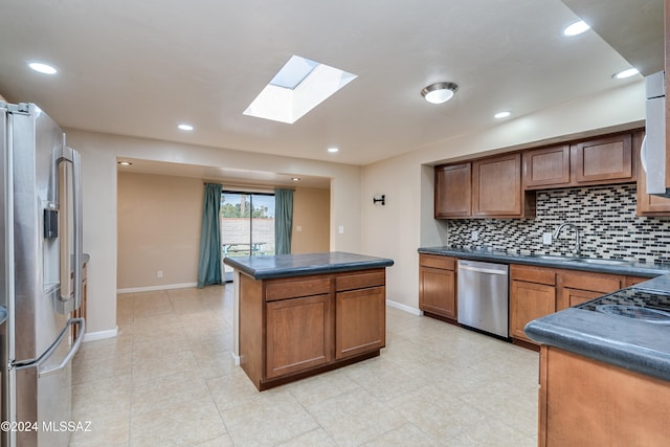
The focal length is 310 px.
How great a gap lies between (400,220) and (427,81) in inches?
99.4

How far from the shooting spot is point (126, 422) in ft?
6.33

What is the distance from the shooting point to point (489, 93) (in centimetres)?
242

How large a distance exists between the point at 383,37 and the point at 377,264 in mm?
1752

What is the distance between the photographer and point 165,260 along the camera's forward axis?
5.73 meters

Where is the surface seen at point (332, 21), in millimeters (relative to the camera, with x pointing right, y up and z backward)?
(-13, 1024, -1550)

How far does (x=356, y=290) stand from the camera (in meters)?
2.67

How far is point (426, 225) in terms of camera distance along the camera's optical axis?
4.23 m

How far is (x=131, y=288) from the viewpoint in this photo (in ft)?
17.9

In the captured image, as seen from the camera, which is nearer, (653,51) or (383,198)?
(653,51)

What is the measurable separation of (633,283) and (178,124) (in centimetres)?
422

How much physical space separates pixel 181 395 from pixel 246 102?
7.66 feet

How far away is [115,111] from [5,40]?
3.51 feet

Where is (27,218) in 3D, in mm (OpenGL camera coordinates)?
(-1210, 21, -1204)

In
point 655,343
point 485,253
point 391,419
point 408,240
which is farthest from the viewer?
point 408,240

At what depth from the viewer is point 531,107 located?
2746mm

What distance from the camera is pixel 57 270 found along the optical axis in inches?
56.9

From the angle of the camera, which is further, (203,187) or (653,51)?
(203,187)

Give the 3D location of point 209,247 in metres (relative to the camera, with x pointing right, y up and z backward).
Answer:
(-2.43, -0.47, -5.93)

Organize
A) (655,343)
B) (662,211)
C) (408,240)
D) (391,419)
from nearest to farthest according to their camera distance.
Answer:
(655,343), (391,419), (662,211), (408,240)

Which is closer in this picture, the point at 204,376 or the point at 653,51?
the point at 653,51

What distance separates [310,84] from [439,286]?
280 cm

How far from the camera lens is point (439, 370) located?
2.61 metres
